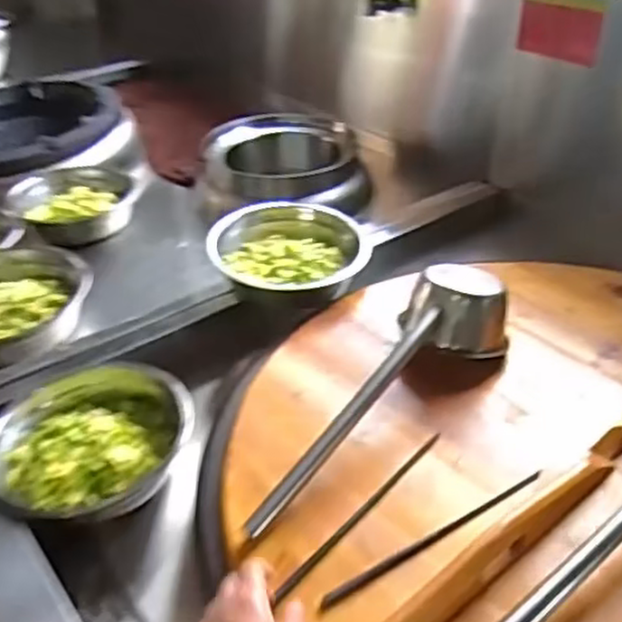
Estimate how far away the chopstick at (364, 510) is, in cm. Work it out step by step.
Endpoints: (439, 434), (271, 603)
True size ≈ 23.7 cm
Size in the image = √((439 − 271)² + (603 − 434)²) = 238 px
Focal length ≈ 720 px
Depth = focal length × true size / size in the image = 720 × 23.7 / 238 = 71.7 cm
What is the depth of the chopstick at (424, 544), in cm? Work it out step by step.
Endpoints: (319, 606), (539, 470)
True size ≈ 24.7 cm
Size in the image = √((539 − 319)² + (606 − 470)²) = 259 px
Depth = focal length × true size / size in the image = 720 × 24.7 / 259 = 68.7 cm
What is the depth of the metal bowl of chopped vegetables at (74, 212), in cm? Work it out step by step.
Endpoints: (4, 205), (142, 189)
True size ≈ 25.8 cm
Size in the image = √((142 − 4)² + (205 − 189)²) = 139 px
Depth = focal length × true size / size in the image = 720 × 25.8 / 139 = 133.6 cm
